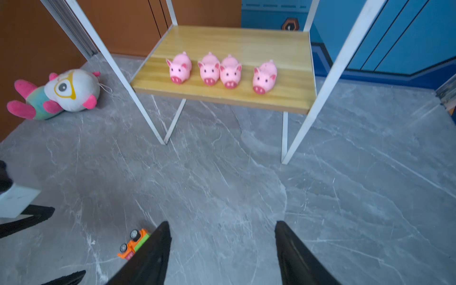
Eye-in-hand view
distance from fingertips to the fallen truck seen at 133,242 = 25.3 centimeters
